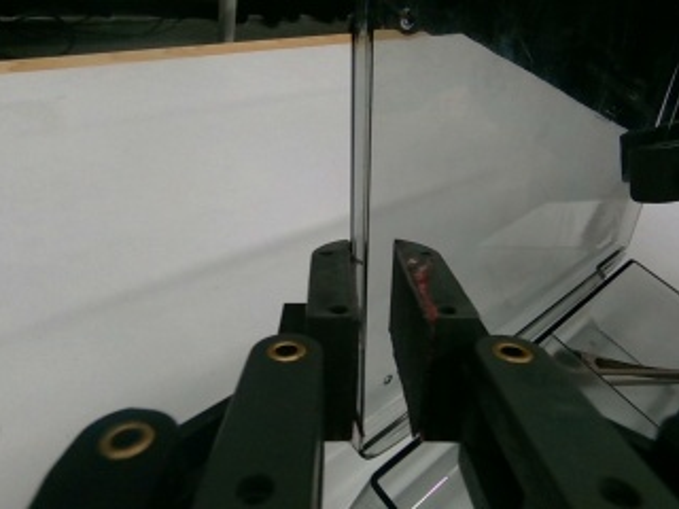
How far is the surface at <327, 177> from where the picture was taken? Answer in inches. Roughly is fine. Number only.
12

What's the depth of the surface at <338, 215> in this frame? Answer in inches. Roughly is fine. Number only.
11

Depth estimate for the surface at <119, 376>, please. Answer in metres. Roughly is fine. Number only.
0.17

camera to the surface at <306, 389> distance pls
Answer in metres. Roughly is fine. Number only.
0.06

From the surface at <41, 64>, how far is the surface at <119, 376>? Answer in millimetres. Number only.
258

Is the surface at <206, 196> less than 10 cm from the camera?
No.

